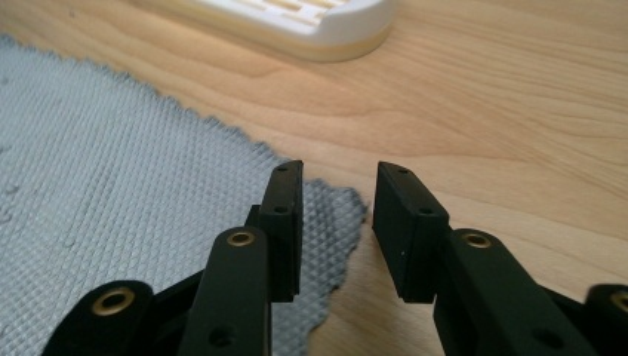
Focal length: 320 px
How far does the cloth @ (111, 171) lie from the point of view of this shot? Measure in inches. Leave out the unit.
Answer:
5.1
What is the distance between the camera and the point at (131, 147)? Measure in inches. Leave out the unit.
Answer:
5.3
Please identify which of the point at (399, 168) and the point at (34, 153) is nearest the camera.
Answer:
point at (399, 168)
